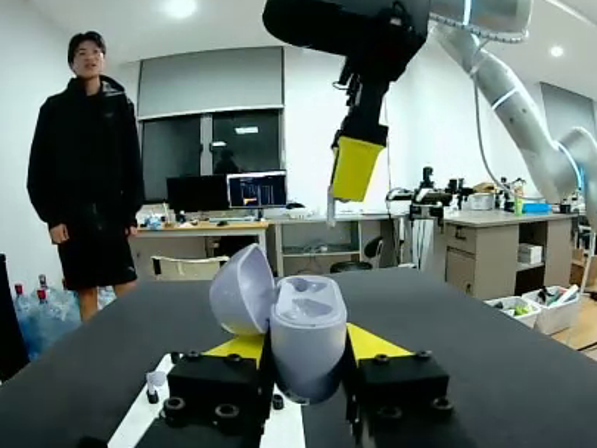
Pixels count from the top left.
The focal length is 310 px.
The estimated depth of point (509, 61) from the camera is 8.4 feet.
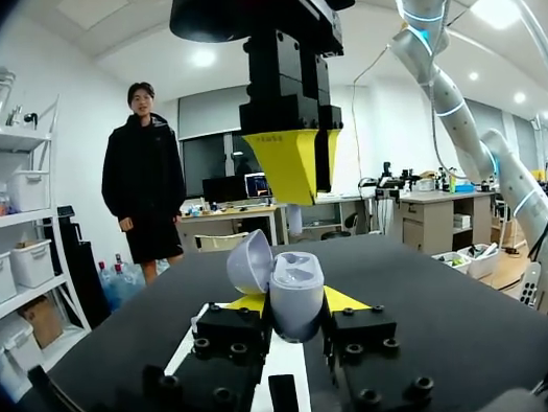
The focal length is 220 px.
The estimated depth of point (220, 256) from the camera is 2.1 feet.
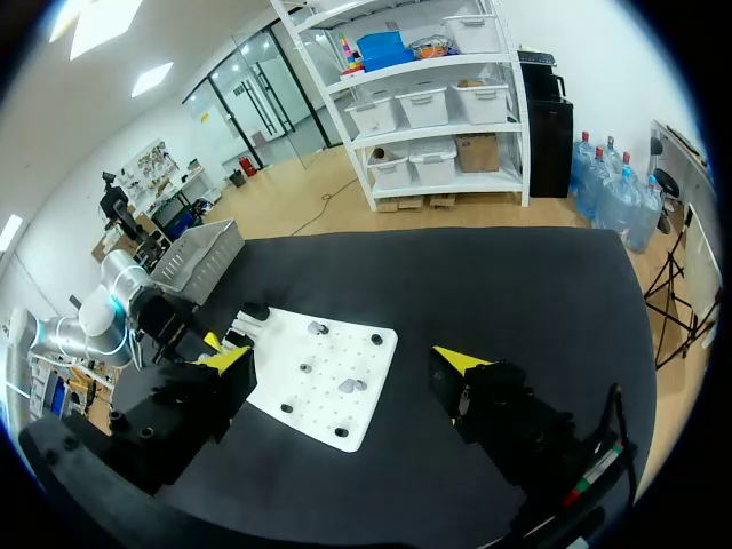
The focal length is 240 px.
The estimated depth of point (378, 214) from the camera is 6.0 feet.
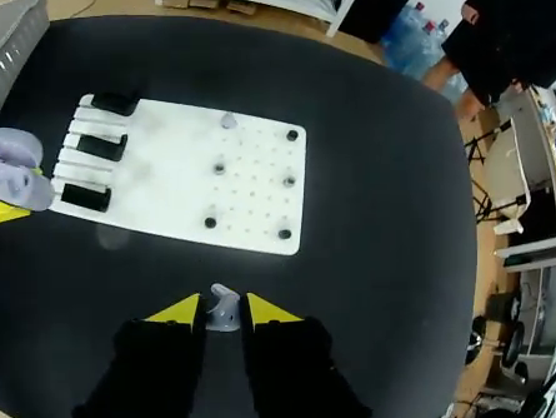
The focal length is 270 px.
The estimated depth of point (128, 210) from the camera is 0.8 feet.
